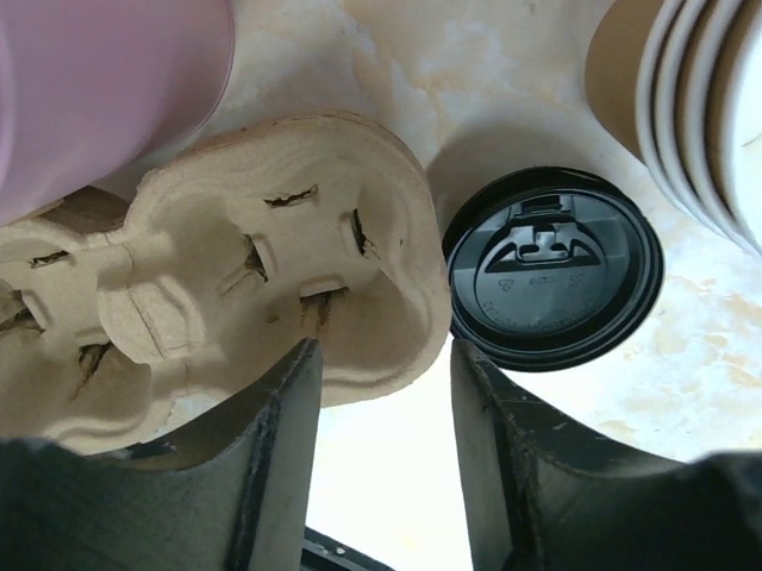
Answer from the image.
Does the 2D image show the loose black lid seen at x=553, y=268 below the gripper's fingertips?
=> no
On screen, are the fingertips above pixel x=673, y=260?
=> no
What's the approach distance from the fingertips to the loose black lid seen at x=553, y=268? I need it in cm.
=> 7.0cm
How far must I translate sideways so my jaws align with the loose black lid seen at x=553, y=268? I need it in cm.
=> 7.4cm right
